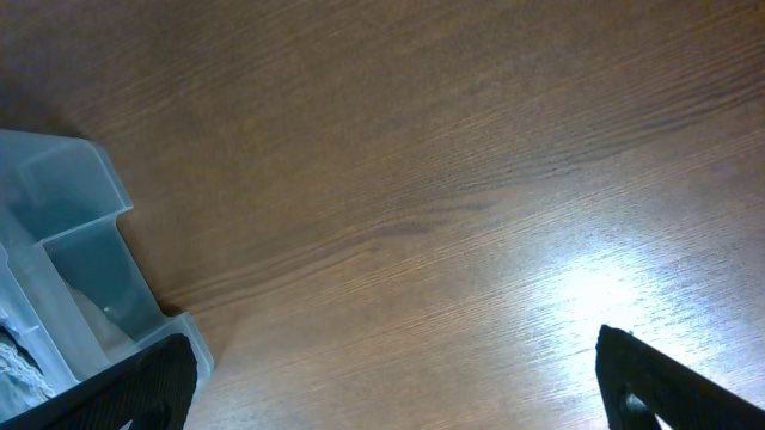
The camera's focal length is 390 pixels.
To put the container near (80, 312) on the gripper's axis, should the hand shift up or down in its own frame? down
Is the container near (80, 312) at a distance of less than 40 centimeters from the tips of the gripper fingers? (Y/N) Y
